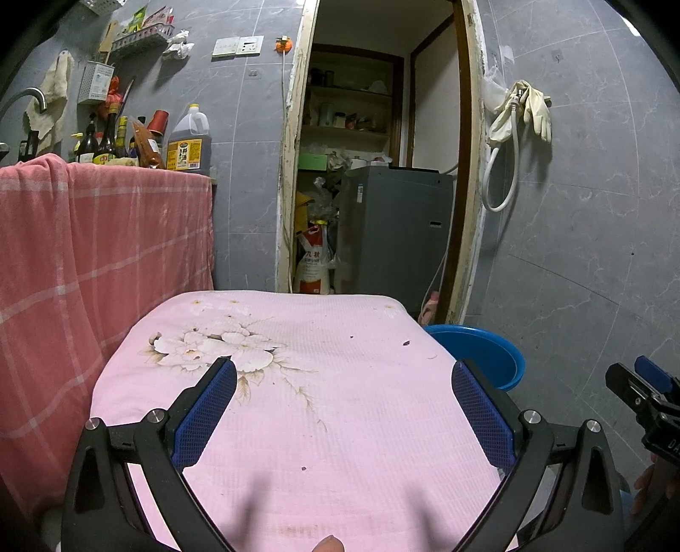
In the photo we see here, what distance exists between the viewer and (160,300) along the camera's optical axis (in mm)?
424

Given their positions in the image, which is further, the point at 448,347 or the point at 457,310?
the point at 457,310

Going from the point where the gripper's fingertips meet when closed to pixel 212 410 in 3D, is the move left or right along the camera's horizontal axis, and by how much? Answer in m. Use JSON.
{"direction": "left", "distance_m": 0.049}

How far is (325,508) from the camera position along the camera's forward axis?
129mm

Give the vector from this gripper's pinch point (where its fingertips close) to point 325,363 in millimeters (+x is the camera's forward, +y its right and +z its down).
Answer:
(155, -18, 53)

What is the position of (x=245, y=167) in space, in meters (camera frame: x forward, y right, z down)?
(0.718, -0.302, -0.371)

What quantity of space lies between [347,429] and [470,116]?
3.792 feet

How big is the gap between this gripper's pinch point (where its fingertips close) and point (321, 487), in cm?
11.2

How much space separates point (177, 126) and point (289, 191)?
0.440 m

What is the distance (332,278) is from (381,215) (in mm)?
772

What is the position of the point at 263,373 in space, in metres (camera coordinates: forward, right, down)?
(0.257, -0.083, 0.092)

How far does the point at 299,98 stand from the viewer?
2.220 feet

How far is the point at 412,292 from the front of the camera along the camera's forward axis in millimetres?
1391

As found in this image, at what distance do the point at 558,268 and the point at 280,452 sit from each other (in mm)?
895

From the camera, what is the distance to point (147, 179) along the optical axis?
1.037 feet

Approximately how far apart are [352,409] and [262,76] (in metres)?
0.926

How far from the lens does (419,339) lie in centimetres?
35.3

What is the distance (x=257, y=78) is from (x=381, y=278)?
106.5cm

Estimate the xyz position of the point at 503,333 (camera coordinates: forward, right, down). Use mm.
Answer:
(887, 648, 190)

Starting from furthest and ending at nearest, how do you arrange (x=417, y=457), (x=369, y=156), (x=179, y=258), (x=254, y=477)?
(x=369, y=156) → (x=179, y=258) → (x=417, y=457) → (x=254, y=477)

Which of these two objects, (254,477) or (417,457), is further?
(417,457)

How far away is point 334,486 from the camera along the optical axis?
14.8 cm

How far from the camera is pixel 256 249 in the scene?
0.817 metres

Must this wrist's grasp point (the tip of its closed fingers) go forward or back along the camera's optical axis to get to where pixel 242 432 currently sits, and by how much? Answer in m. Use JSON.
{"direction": "forward", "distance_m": 0.053}

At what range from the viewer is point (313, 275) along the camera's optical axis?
180.8 centimetres

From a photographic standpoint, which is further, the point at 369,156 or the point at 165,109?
the point at 369,156

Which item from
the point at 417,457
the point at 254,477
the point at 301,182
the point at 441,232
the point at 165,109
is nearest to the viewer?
the point at 254,477
